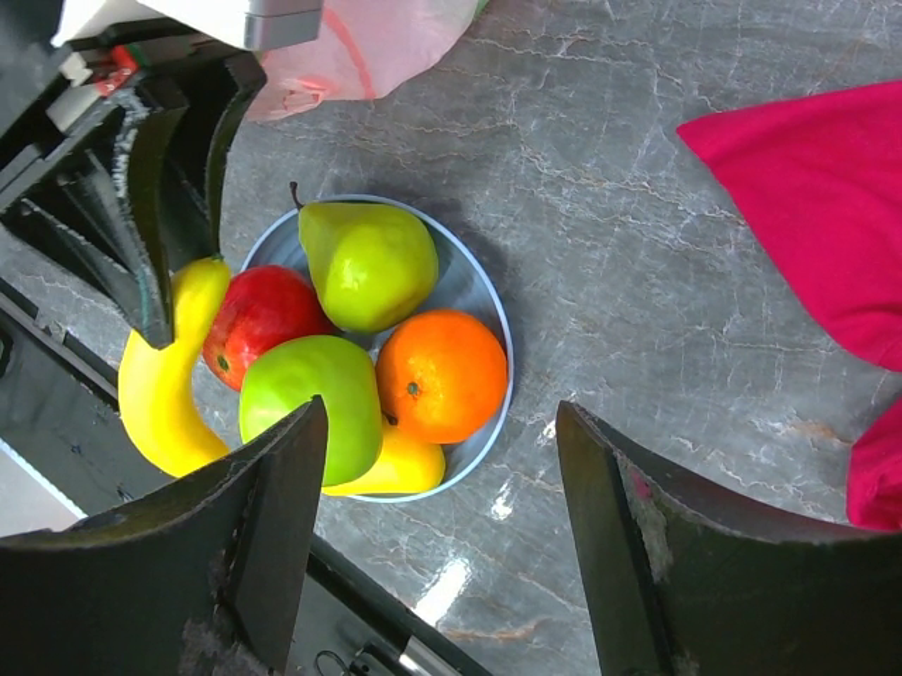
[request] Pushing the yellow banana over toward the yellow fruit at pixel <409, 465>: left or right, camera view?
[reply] right
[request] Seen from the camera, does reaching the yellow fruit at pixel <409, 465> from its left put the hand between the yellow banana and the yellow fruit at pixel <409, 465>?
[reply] yes
